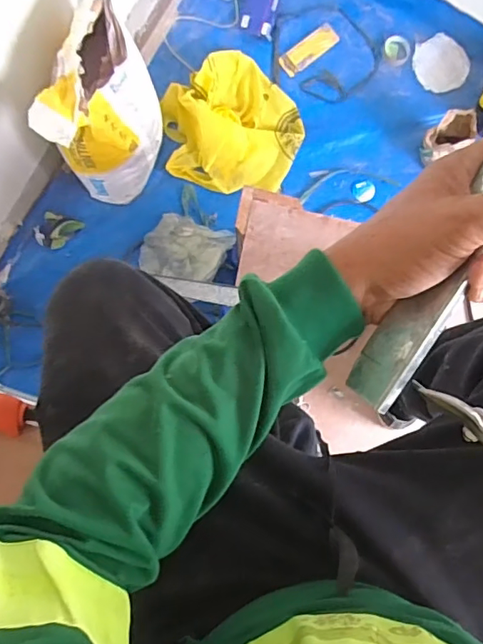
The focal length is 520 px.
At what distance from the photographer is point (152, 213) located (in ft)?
5.24

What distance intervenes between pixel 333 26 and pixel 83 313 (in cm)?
146.6

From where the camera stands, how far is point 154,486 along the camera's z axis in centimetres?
30.3

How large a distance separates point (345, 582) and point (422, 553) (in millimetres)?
96

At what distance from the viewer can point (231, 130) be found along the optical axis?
1.54 meters

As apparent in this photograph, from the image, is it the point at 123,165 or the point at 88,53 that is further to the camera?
the point at 123,165

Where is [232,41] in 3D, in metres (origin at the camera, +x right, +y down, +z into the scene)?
(-0.015, -0.801, 1.620)

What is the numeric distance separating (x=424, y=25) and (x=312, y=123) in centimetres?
45.8

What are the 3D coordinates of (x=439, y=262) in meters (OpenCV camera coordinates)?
(0.114, -0.034, 0.294)

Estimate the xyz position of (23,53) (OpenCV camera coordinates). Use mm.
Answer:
(-458, -563, 1243)

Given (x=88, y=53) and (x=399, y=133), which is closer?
(x=88, y=53)

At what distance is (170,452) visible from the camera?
1.011 feet

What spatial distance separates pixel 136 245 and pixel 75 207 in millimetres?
196

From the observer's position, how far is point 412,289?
0.30 meters

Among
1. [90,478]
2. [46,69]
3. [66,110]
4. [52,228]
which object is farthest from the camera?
[52,228]

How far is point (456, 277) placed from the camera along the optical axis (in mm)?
305

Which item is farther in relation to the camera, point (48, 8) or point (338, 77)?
point (338, 77)

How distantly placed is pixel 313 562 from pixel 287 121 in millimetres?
1413

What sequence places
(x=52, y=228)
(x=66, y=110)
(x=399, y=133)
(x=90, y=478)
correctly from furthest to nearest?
1. (x=399, y=133)
2. (x=52, y=228)
3. (x=66, y=110)
4. (x=90, y=478)

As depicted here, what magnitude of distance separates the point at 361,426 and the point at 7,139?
3.396 ft

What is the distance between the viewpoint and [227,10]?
64.65 inches

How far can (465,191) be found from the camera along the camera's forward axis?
305mm

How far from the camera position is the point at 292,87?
1.64m
